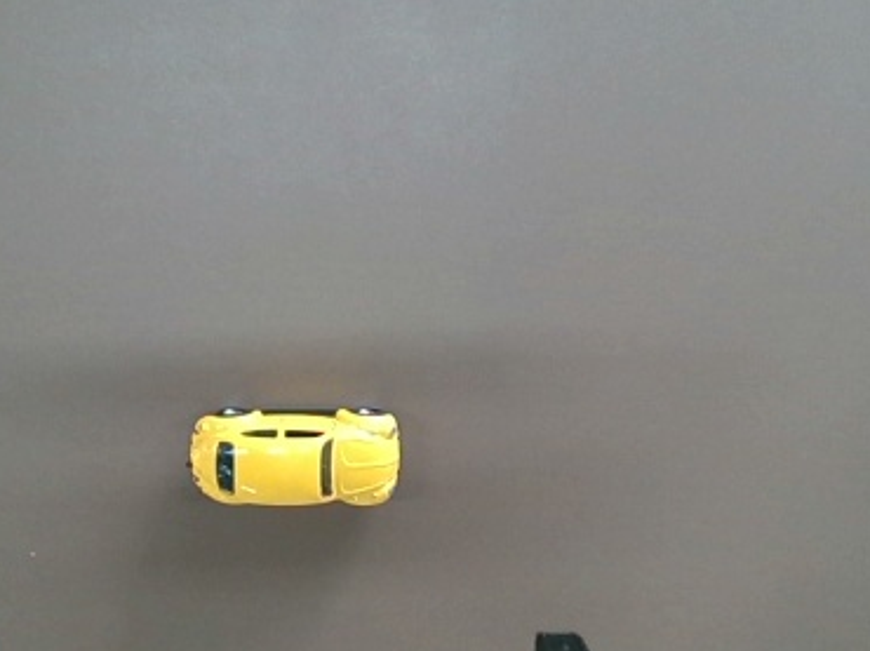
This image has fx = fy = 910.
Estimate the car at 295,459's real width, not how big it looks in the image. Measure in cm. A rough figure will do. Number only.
5

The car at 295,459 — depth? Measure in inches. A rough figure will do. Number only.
17

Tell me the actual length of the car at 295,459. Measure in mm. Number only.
105

